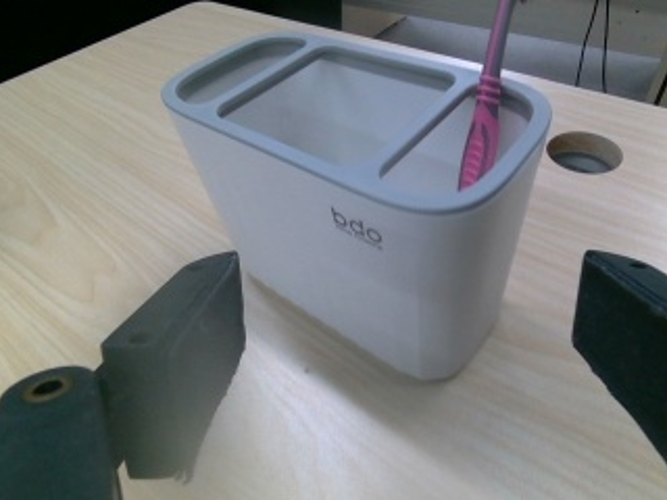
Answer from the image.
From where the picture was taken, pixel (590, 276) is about 86 mm away.
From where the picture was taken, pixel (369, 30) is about 2063 mm away.
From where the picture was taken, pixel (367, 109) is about 217 mm away.
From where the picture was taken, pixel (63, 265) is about 301 mm away.
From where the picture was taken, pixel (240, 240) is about 238 mm away.
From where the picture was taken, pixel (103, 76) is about 500 mm away.
